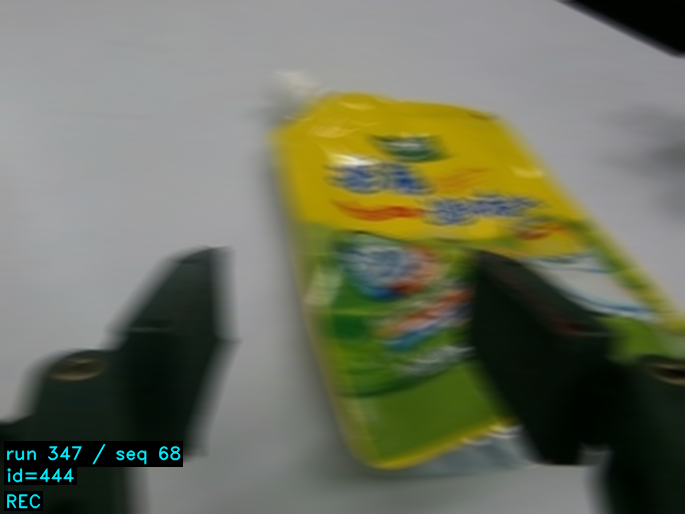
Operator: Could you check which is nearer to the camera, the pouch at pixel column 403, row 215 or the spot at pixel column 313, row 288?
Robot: The spot at pixel column 313, row 288
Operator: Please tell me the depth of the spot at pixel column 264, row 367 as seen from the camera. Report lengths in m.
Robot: 0.155 m
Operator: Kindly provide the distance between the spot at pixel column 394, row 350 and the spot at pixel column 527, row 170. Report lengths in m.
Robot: 0.155 m
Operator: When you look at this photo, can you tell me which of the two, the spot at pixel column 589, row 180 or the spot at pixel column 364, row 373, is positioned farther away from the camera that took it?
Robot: The spot at pixel column 589, row 180
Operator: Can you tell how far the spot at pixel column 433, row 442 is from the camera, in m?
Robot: 0.126 m
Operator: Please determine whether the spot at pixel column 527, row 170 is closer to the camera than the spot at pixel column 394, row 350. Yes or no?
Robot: No
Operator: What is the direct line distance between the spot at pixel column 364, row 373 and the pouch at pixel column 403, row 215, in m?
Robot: 0.091 m
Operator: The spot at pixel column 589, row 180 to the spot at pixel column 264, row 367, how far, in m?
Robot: 0.219 m
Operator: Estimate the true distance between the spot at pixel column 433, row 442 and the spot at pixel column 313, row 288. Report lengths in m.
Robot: 0.062 m
